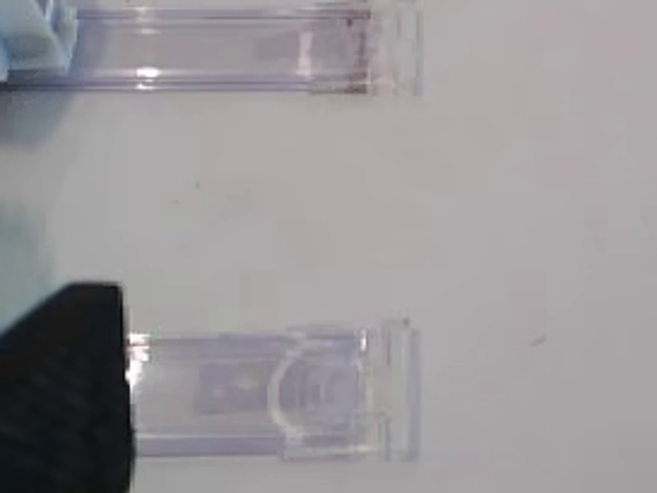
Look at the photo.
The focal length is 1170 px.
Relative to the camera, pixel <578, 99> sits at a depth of 361 millimeters.
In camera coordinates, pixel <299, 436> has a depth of 310 millimeters.
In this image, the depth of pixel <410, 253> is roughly 335 millimeters.
